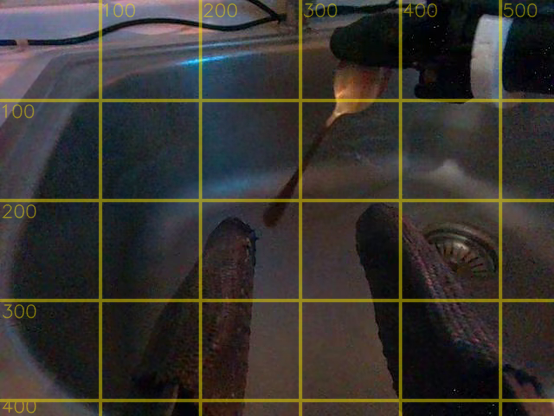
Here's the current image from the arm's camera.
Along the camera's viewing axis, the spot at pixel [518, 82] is 0.15 m out.
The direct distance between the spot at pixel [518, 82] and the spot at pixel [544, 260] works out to 0.32 m.
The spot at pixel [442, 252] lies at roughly 0.41 m from the camera.
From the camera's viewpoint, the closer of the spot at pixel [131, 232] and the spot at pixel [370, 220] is the spot at pixel [370, 220].
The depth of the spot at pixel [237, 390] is 0.07 m.
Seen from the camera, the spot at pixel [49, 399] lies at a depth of 0.10 m.
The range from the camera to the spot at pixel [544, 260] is 0.38 m.
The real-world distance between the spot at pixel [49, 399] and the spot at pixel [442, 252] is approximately 0.41 m.
